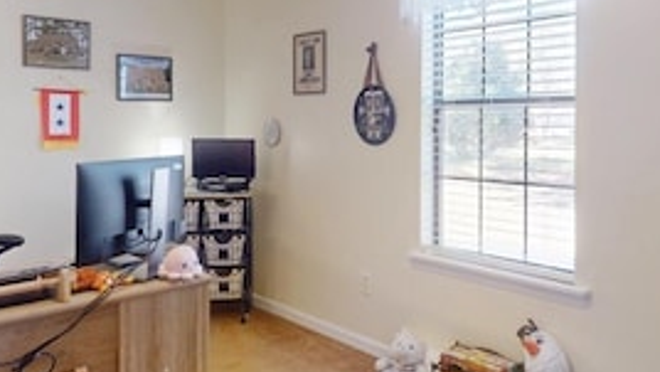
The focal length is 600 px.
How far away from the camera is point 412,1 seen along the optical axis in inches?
126

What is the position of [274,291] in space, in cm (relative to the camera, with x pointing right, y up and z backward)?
(-39, -74, -446)

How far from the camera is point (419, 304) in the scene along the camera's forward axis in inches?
133

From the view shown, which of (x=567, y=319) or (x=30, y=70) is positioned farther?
(x=30, y=70)

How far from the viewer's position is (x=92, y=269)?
2.21 meters

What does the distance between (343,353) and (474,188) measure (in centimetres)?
132

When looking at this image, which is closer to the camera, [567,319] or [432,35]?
[567,319]

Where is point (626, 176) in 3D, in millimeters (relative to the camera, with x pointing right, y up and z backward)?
(1217, 50, -2462)

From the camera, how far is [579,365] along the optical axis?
2.69 meters

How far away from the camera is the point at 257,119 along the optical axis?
14.7ft

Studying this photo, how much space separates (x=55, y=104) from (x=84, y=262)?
2.01 metres

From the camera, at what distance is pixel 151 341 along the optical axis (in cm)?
209

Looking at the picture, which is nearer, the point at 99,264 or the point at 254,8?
the point at 99,264

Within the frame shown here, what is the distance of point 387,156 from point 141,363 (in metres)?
1.87

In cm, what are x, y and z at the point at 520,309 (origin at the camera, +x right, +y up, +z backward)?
(90, -57, -291)

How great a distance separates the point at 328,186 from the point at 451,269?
1.08m

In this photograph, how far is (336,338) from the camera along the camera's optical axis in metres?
3.93

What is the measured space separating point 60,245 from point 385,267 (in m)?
2.16

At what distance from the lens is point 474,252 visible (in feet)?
10.4

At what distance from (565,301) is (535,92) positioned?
0.96m

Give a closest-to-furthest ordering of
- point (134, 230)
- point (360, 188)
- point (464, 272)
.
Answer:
point (134, 230)
point (464, 272)
point (360, 188)

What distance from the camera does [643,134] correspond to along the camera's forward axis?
2393 mm

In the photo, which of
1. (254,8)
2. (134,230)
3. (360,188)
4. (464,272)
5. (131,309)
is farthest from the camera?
(254,8)
